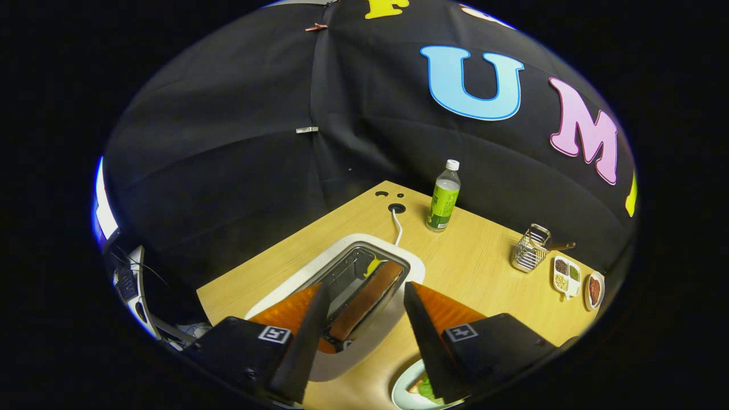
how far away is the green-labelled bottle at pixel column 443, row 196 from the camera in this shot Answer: Approx. 0.416 meters
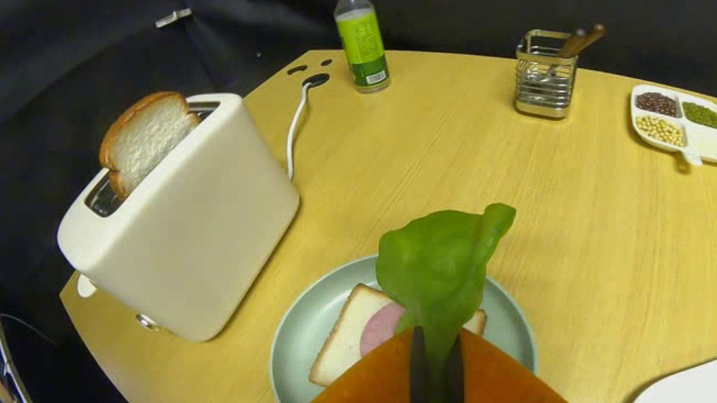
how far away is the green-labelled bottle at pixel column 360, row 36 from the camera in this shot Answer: Approx. 0.485 meters
